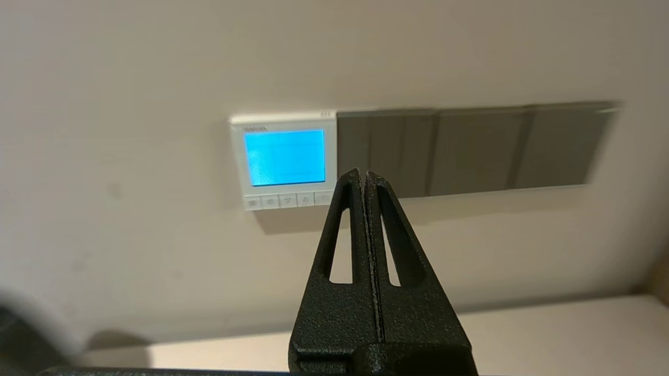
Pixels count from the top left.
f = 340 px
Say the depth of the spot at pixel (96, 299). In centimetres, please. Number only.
37.8

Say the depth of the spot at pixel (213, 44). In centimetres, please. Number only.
24.9

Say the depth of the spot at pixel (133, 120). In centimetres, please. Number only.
27.5

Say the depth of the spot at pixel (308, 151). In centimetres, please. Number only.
28.7

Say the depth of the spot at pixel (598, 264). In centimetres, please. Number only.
43.0

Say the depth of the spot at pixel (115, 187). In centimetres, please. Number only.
30.6

